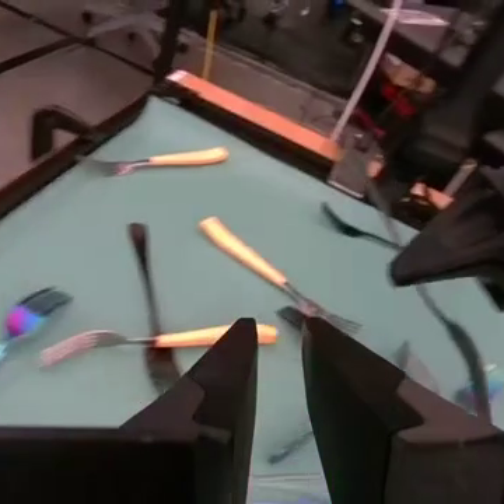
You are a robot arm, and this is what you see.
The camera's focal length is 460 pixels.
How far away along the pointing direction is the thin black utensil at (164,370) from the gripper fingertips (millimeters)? 217
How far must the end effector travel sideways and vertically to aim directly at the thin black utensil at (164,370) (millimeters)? left 68 and down 156
